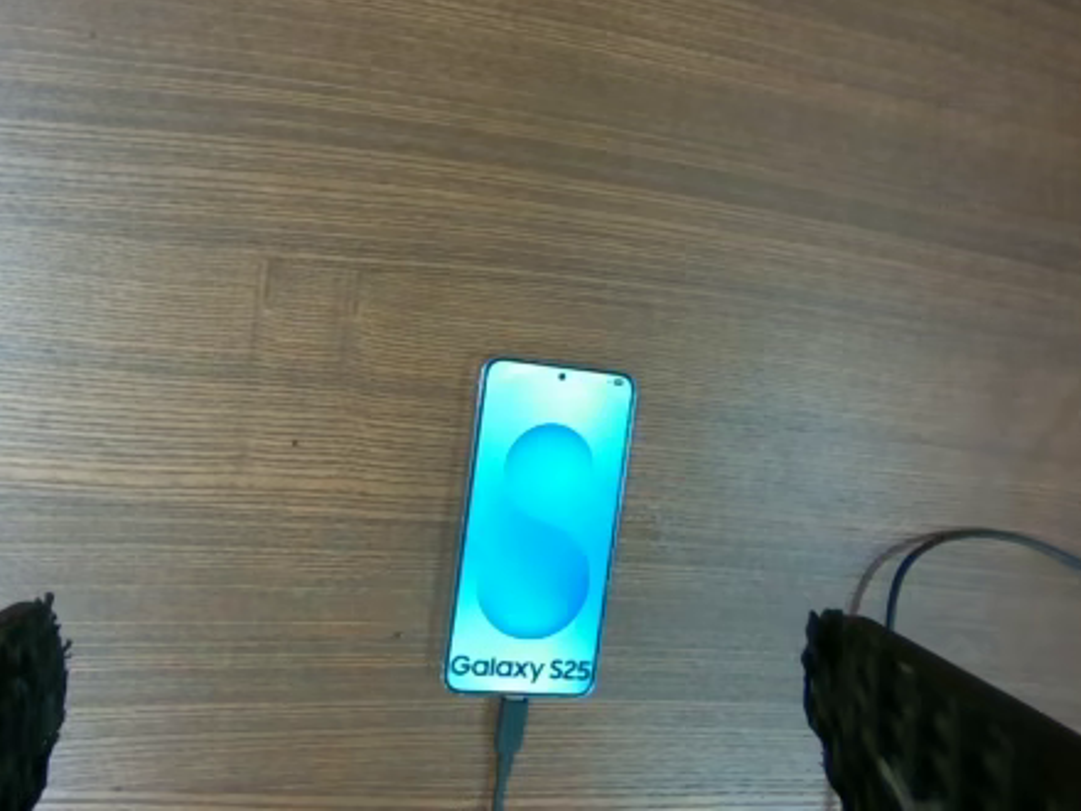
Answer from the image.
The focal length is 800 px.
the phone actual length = 0.144 meters.
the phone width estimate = 0.069 meters.
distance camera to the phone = 0.344 meters.
